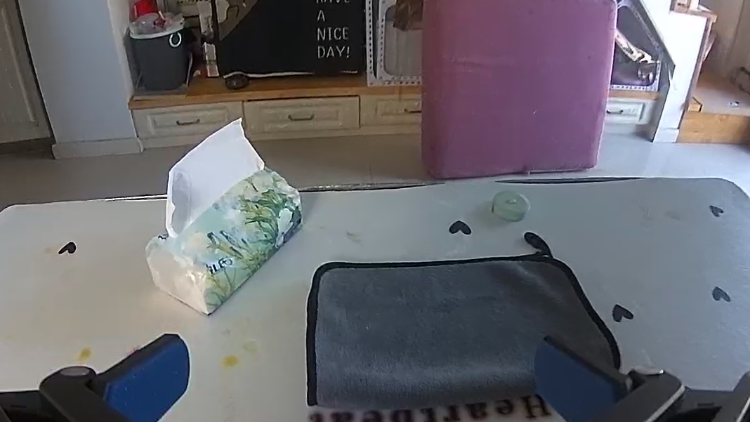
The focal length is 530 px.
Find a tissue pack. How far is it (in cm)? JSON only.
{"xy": [216, 242], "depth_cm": 51.9}
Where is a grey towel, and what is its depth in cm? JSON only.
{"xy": [454, 331], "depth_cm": 50.6}
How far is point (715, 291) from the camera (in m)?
0.541
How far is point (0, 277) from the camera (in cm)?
55.7
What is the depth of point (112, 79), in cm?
195.8
